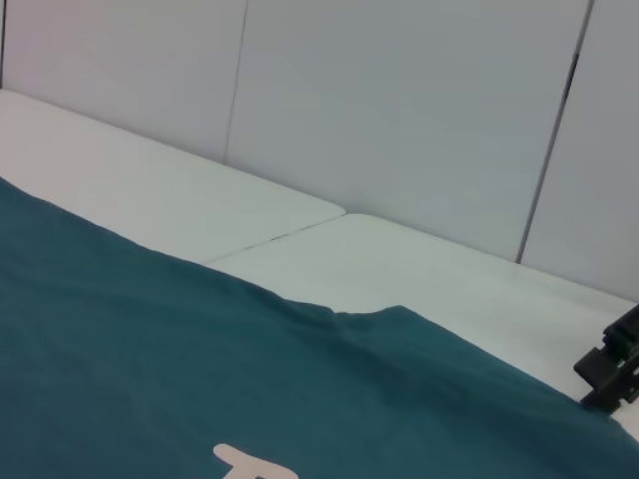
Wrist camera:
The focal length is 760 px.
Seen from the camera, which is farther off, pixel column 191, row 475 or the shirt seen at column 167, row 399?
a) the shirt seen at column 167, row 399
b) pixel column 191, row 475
a
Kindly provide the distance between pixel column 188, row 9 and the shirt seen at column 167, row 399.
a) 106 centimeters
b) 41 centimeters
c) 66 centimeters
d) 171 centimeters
c
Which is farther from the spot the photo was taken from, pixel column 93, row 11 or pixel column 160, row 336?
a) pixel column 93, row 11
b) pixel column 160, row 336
a
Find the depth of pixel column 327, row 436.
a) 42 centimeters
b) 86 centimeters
a
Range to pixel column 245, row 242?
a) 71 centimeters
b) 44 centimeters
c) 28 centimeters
a
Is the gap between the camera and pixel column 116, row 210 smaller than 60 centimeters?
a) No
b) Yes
a
